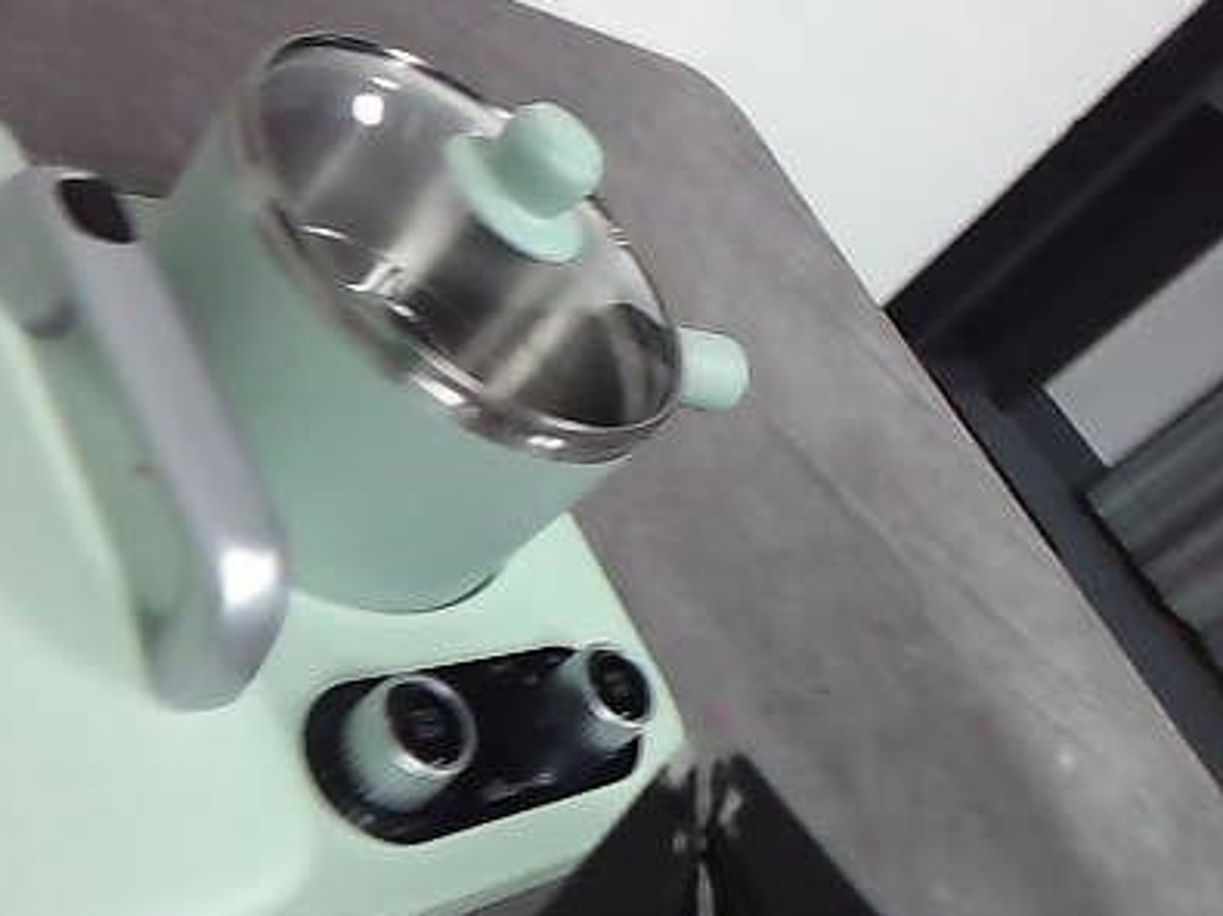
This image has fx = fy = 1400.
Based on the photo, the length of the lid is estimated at 0.15 m.
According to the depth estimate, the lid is 0.40 m from the camera.
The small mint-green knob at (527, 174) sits 0.40 m from the camera.
